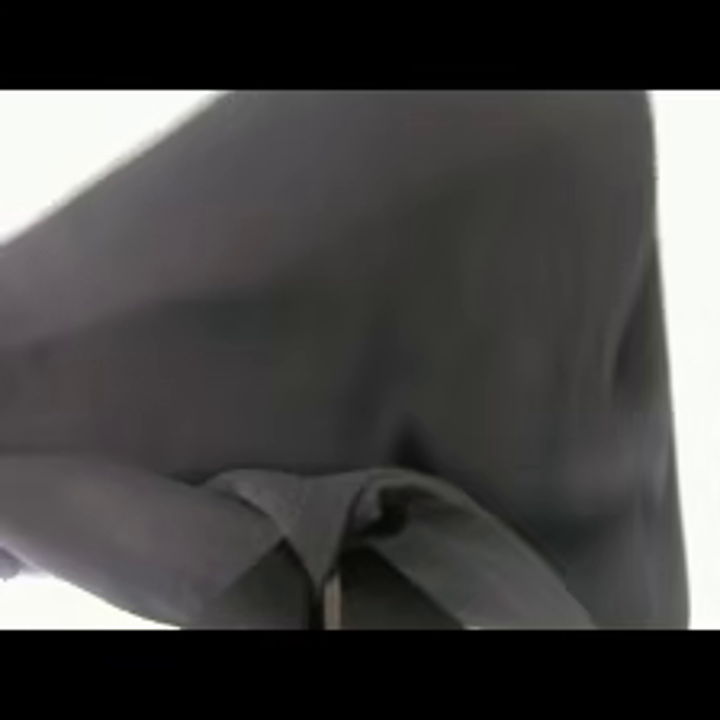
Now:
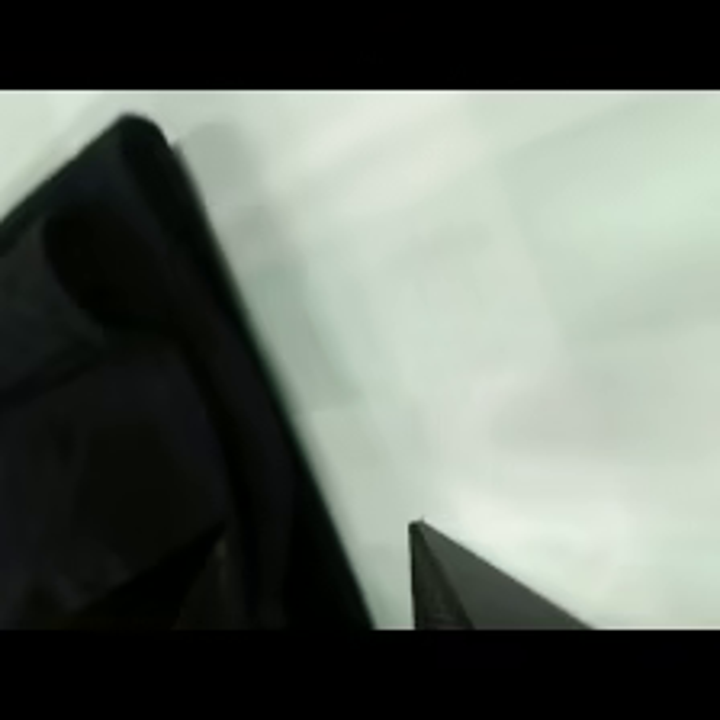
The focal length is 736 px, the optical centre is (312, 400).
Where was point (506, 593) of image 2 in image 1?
on the gripper
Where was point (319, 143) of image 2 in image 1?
out of view
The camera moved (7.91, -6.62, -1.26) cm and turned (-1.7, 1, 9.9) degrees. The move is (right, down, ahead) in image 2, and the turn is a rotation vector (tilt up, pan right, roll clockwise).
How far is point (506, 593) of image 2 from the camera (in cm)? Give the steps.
Match in image 1: it moves with the camera, so can't triangulate
Depth by eye ≈ 14.7 cm
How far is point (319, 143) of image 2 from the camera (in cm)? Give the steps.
Match in image 1: out of view, so can't triangulate
Depth by eye ≈ 17.6 cm
